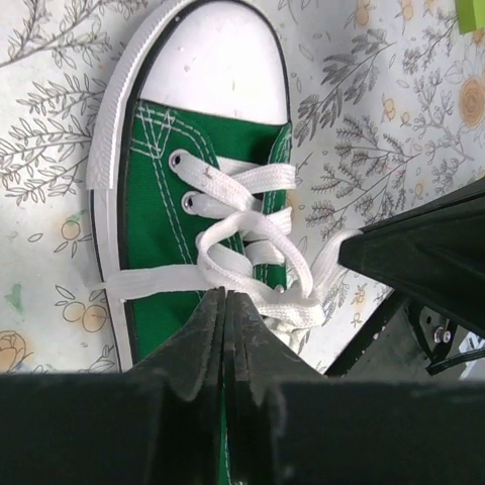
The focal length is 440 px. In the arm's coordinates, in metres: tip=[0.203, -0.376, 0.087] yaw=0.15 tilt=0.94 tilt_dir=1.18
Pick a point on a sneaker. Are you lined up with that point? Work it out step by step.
Sneaker: at (191, 171)
Going straight down, the gripper lands at: (194, 289)
Gap right in the image ≈ 0.000 m
Gap up in the image ≈ 0.046 m
Image right, in the arm's axes = (cos(yaw), sin(yaw)) = (cos(0.15), sin(0.15)) = (0.989, 0.149)
Image up, in the arm's axes = (-sin(yaw), cos(yaw)) = (-0.149, 0.989)
Move = gap right · image right + gap up · image up = 0.000 · (0.989, 0.149) + 0.046 · (-0.149, 0.989) = (-0.007, 0.045) m
Goal = tip + move = (0.203, -0.376) + (-0.007, 0.045) = (0.196, -0.331) m
Distance to move = √((-0.007)² + 0.045²) = 0.046 m
Lined up (within 0.02 m)? 0.046 ≥ 0.02, so no
